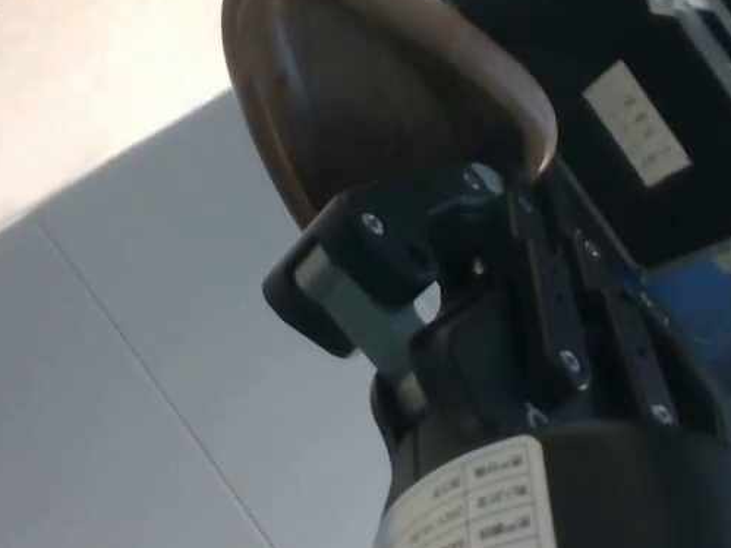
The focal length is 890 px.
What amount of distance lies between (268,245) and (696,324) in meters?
1.83

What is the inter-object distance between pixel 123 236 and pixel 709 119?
1365mm

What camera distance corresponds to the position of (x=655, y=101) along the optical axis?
208.0cm

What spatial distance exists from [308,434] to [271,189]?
1.132 ft

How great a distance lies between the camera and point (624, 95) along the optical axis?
215.6cm

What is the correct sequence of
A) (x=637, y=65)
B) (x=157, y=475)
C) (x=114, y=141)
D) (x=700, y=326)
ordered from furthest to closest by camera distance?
(x=700, y=326), (x=637, y=65), (x=157, y=475), (x=114, y=141)

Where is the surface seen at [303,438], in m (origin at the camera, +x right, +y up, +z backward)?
(-0.085, -0.227, -1.223)

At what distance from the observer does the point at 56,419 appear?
3.772ft

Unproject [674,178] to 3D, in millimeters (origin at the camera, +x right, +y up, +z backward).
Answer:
(762, 236, -2192)

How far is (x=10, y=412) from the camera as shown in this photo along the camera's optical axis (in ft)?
3.73

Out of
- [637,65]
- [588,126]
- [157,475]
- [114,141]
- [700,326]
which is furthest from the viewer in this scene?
[700,326]

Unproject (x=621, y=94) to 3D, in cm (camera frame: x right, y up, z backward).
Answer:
(62.1, 43.4, -216.3)

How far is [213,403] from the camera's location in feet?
3.93

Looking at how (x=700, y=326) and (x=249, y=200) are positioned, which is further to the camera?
(x=700, y=326)

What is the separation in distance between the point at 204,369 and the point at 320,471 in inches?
8.30

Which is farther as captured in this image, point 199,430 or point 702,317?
point 702,317

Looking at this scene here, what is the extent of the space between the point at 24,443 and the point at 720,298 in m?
2.17

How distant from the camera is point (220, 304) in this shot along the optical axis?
1.22 meters

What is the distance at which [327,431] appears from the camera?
1.23 metres

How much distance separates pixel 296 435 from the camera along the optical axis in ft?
4.01

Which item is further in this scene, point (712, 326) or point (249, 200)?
point (712, 326)

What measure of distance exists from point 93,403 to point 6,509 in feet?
0.53

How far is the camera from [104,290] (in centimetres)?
118.2
